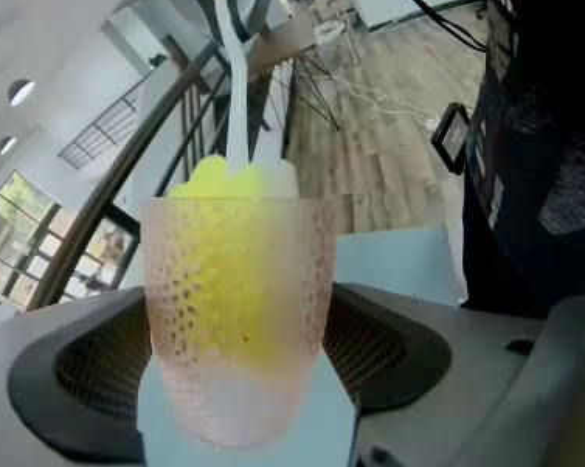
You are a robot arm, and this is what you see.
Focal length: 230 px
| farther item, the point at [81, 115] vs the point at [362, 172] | The point at [81, 115] |
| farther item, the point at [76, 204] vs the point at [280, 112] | The point at [76, 204] |
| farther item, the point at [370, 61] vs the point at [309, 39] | The point at [370, 61] |
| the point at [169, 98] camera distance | 0.91 metres |
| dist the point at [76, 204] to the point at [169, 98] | 7.36 metres |
